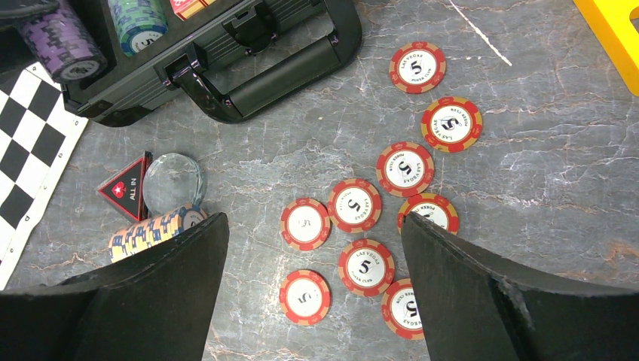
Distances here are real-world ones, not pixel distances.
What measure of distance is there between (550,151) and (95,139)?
0.392 metres

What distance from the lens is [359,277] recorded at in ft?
0.756

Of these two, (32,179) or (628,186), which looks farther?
(32,179)

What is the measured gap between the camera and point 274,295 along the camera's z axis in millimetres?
249

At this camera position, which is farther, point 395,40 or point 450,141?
point 395,40

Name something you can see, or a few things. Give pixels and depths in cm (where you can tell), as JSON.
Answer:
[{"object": "case handle", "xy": [286, 71], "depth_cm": 24.5}, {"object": "clear disc", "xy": [173, 181]}]

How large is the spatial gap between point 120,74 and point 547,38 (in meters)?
0.305

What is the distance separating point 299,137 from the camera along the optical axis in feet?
0.852

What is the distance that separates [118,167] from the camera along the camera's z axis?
311mm

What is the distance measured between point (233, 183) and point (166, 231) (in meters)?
0.063

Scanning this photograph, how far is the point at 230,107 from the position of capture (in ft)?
0.839

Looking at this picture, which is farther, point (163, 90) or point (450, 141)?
point (163, 90)

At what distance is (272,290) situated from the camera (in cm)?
25.0

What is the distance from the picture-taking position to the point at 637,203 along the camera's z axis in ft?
0.629

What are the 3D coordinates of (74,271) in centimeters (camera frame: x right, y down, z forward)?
(-23.3, 8.7, 31.0)

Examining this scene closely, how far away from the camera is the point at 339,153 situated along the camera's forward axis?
24.9cm

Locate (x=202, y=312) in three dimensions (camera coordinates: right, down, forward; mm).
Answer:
(-41, 46, 114)

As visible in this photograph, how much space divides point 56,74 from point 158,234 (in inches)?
5.41
